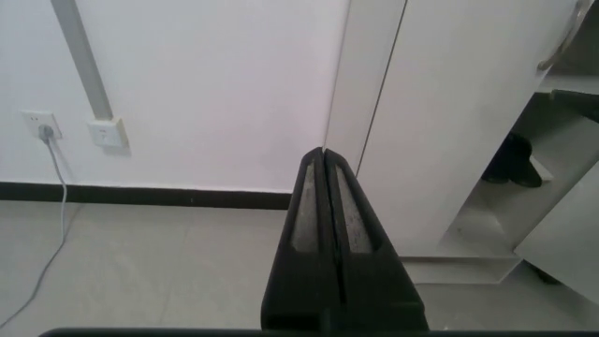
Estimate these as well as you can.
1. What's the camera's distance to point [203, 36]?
It's 0.698m away.
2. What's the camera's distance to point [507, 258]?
It's 0.884m away.
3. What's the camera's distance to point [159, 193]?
It's 0.938m away.
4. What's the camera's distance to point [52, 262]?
It's 0.815m away.
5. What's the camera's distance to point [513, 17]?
It's 0.439m away.
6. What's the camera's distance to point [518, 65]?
It's 0.486m away.
